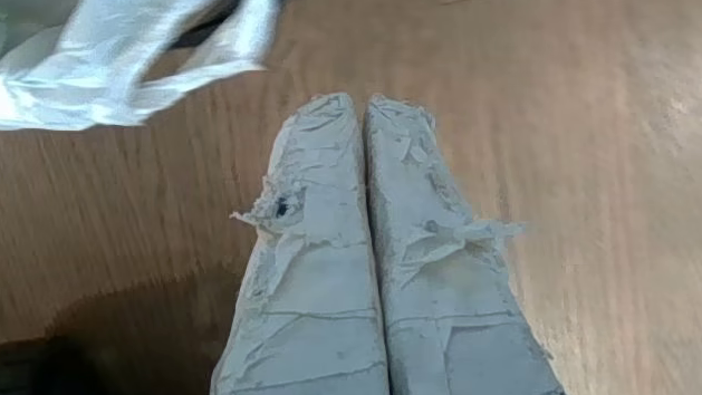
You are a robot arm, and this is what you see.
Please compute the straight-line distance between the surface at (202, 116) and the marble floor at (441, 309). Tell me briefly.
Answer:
I can't spot any marble floor.
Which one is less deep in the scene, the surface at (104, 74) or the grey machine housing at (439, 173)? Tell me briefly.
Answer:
I don't see any grey machine housing in this image.
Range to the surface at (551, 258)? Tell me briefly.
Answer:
I'd say 57.8 centimetres.
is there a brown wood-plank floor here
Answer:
yes
